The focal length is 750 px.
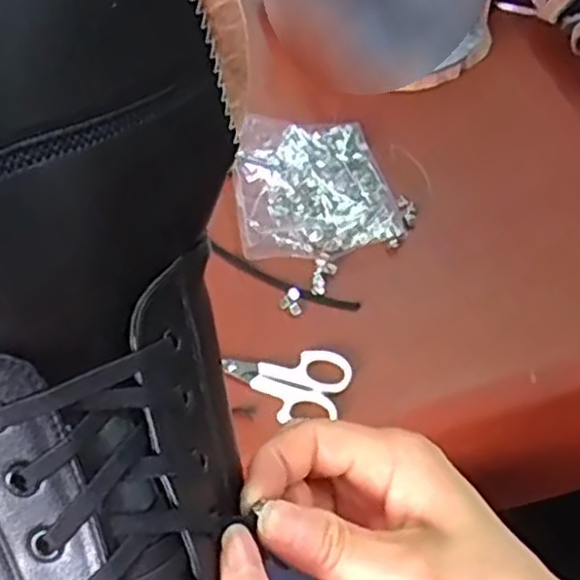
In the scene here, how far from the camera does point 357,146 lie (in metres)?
0.634

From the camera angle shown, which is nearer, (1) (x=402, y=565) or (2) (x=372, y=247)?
(1) (x=402, y=565)

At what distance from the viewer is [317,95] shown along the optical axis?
690 millimetres

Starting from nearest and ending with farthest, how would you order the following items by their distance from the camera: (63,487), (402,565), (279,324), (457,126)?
1. (63,487)
2. (402,565)
3. (279,324)
4. (457,126)

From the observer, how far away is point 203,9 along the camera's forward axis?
23.4 cm

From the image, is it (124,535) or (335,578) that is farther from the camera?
(335,578)

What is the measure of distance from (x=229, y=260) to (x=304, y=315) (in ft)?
0.244

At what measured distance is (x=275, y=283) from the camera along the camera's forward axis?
0.561 meters

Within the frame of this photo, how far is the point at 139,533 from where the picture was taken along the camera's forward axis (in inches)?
8.67

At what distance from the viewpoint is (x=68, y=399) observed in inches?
8.35

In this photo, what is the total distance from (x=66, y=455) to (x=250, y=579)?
0.232 ft

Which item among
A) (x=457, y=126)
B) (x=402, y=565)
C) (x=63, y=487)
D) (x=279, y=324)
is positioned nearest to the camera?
(x=63, y=487)

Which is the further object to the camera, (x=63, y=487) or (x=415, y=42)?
(x=415, y=42)

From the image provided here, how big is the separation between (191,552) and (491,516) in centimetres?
10.9

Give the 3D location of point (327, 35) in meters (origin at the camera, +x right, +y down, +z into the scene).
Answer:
(0.035, -0.242, 0.701)

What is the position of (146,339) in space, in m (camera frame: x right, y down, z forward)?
(-0.044, 0.015, 0.231)

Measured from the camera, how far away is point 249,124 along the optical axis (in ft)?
1.991

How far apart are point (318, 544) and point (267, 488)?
0.025 metres

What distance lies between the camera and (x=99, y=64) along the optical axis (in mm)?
217

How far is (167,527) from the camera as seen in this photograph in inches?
8.84

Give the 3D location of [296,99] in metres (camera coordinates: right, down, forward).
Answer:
(0.006, -0.175, 0.683)

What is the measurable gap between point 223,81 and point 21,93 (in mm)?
73

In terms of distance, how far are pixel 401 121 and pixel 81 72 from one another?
485 mm
